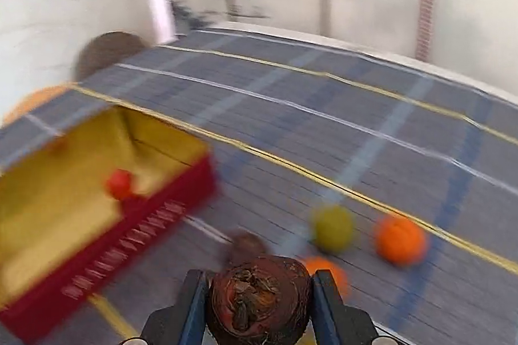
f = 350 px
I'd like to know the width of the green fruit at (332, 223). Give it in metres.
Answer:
0.031 metres
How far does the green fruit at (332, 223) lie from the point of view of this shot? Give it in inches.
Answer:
10.1 inches
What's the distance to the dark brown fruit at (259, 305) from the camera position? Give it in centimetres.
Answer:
10.3 centimetres
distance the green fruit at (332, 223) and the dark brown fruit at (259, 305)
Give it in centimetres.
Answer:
16.3 centimetres
